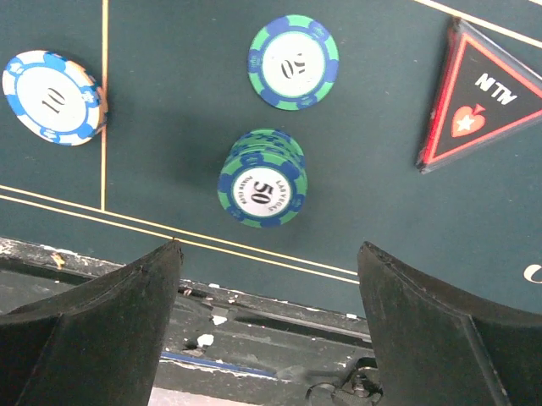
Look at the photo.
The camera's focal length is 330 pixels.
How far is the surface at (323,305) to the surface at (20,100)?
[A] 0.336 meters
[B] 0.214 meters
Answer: B
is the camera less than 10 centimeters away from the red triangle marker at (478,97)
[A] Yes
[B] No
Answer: B
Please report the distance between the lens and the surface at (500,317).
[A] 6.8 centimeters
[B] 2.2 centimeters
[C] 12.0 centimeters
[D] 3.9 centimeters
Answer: A
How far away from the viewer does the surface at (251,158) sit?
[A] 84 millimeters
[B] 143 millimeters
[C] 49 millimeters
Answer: B
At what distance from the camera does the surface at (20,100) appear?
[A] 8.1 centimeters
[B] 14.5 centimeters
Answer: B
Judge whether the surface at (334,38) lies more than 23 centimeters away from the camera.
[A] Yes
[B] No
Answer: B
